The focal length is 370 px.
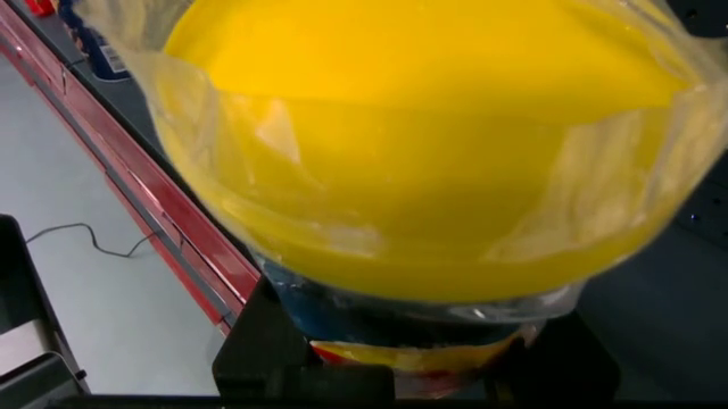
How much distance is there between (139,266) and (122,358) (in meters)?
0.303

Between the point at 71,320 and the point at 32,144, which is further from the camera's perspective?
the point at 32,144

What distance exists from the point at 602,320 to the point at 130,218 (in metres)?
1.532

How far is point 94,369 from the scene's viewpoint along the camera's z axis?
44.16 inches

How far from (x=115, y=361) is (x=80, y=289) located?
1.021 feet

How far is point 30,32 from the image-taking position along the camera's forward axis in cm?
56.5

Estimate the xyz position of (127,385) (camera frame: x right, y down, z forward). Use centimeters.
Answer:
(-67.6, 51.8, 109.1)

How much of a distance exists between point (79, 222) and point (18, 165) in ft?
1.574

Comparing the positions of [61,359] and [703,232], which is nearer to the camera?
[703,232]

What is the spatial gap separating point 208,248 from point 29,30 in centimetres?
52.3

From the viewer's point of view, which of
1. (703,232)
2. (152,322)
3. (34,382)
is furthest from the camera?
(152,322)

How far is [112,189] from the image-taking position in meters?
1.480

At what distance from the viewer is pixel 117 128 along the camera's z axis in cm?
41.9

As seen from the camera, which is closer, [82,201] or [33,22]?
[33,22]

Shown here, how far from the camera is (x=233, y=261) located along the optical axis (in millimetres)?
317

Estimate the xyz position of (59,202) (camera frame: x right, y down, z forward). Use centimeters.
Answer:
(-117.7, -1.6, 146.7)

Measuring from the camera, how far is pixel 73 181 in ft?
4.990

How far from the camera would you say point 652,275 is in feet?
1.000

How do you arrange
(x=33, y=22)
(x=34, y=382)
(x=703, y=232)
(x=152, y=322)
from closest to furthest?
(x=703, y=232)
(x=34, y=382)
(x=33, y=22)
(x=152, y=322)

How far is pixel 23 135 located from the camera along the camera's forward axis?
5.511 ft

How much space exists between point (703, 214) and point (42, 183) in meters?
1.987

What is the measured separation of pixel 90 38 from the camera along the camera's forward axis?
0.420 m

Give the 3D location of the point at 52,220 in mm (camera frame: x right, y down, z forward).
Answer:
(-1165, 53, 1422)
